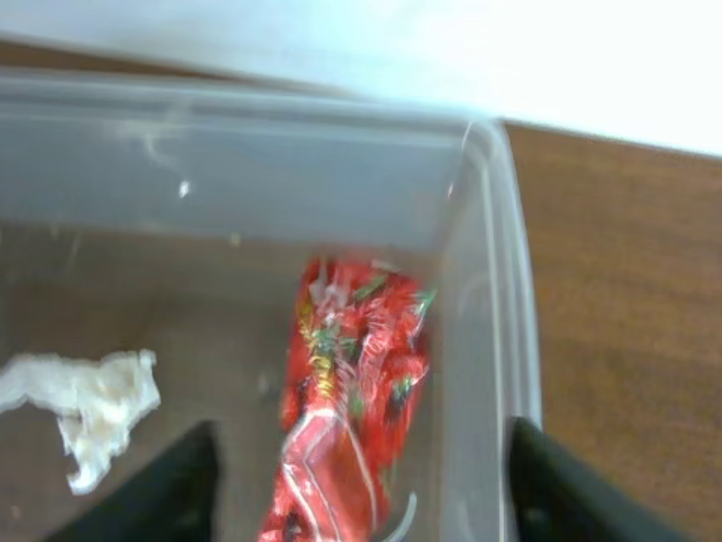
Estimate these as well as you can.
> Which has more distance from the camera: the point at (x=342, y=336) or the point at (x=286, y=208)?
My answer is the point at (x=286, y=208).
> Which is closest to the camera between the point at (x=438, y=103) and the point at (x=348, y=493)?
The point at (x=348, y=493) is nearer the lens.
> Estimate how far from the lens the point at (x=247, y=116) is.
About 204 millimetres.
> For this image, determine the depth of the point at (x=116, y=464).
227 millimetres.
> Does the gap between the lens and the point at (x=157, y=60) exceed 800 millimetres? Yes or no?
No
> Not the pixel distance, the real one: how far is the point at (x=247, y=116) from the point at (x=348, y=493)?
Best guess: 159 millimetres.
